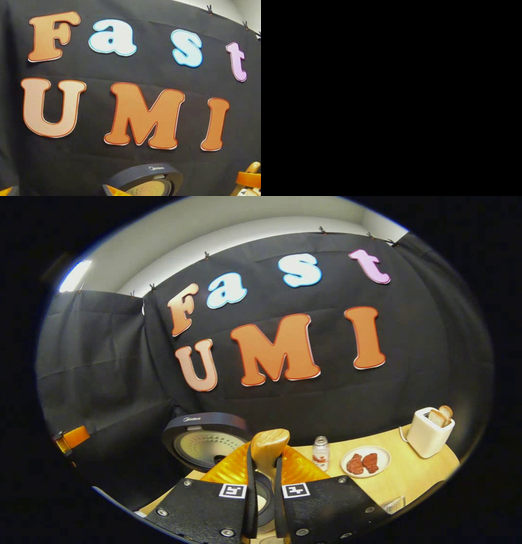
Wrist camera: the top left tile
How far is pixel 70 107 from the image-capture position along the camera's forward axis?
0.77 metres

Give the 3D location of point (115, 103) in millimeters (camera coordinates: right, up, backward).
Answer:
(-70, -27, -806)

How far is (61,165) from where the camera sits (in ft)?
2.48

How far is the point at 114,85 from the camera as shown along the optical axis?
81.1cm

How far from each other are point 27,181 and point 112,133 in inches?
22.69

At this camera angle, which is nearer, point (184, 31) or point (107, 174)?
point (107, 174)

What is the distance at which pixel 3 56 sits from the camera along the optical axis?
2.445 ft

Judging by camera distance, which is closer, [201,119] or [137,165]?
[137,165]

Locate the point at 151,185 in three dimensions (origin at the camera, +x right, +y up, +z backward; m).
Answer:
(0.064, -0.212, -0.361)

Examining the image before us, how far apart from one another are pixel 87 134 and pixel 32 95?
0.34 m

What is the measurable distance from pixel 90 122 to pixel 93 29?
0.52 m

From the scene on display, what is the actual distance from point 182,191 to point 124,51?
0.86m

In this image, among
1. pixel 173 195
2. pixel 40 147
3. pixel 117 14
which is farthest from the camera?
pixel 117 14

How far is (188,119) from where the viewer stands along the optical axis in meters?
0.87

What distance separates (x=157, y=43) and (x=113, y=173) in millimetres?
754

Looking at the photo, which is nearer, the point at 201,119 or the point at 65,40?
the point at 65,40

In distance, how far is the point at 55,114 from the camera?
2.512 feet

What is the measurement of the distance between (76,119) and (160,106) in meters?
0.40

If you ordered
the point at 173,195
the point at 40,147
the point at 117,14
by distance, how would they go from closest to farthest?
the point at 173,195, the point at 40,147, the point at 117,14

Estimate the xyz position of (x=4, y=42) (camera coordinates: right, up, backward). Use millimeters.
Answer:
(-639, 370, -754)

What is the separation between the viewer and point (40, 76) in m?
0.77

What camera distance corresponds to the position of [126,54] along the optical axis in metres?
0.85

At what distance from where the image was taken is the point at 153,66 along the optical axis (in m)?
0.87
